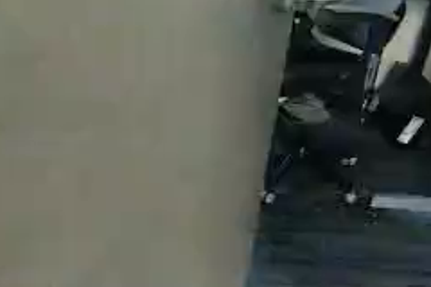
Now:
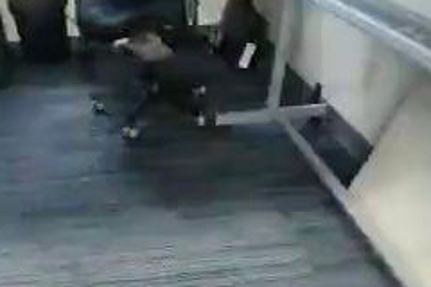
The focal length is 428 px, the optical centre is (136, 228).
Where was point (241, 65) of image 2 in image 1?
[401, 140]
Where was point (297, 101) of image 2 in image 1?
out of view
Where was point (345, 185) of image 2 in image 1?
out of view
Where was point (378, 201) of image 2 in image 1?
out of view
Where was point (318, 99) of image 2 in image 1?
out of view
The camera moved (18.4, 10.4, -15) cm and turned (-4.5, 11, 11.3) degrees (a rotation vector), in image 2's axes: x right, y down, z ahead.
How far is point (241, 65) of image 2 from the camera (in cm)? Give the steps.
In image 1: (401, 140)
Lens distortion: small
Corrected for the turn = (401, 140) rotated by (4.5, -11, -11.3) degrees = (280, 74)
Disparity in x = 280 - 241 = 39 px
Pixels from centre = 280 - 136 = 144 px
Depth = (focal length * move right - pixels from centre * move ahead) / disparity = (428 * 18.4 - 144 * (-15)) / 39 = (7875.2 - (-2160)) / 39 = 10035.2 / 39 = 257.3 cm
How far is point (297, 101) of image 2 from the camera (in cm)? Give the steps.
In image 1: out of view, so can't triangulate
Depth ≈ 218.8 cm
